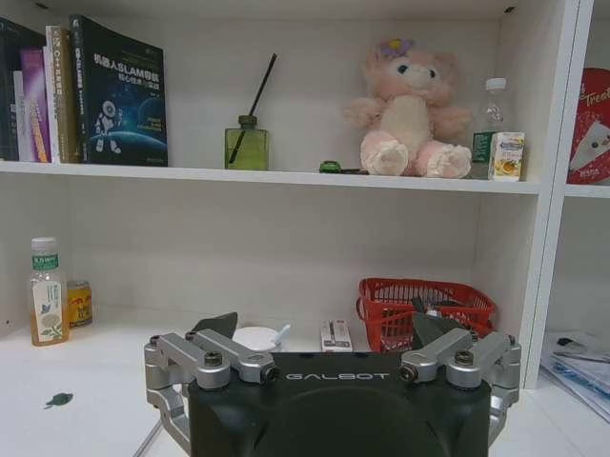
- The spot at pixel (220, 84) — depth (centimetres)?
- 79.2 centimetres.
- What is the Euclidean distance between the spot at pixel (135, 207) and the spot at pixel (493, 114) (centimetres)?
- 75.5 centimetres.
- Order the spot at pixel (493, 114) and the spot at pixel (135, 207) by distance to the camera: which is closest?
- The spot at pixel (493, 114).
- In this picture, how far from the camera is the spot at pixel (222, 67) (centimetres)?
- 78.6 centimetres.
